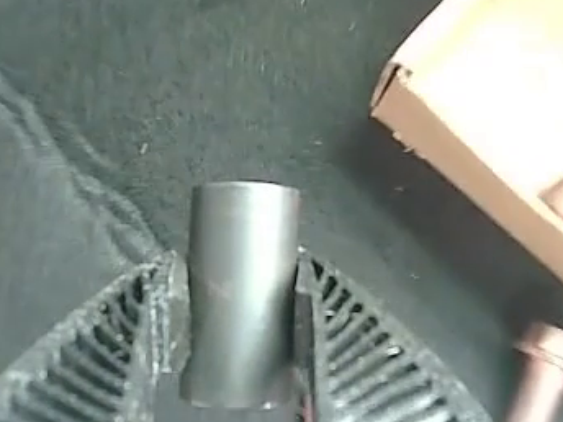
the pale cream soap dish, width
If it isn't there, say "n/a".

n/a

how wide the dark grey metal sleeve is? If it isn't there, say "n/a".

0.7 inches

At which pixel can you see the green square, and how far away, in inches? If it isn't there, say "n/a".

n/a

